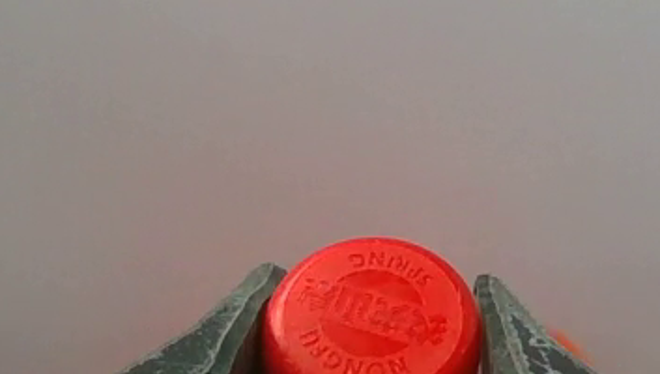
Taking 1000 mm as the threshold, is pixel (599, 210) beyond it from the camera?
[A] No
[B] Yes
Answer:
A
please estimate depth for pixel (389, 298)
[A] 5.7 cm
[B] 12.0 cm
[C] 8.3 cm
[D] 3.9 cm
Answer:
B
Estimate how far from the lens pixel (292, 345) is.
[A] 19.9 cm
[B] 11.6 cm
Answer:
B
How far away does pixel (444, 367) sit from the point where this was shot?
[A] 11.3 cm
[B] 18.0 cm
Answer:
A
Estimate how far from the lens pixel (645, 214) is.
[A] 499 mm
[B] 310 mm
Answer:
A
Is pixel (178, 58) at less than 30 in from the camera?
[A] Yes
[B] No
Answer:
A
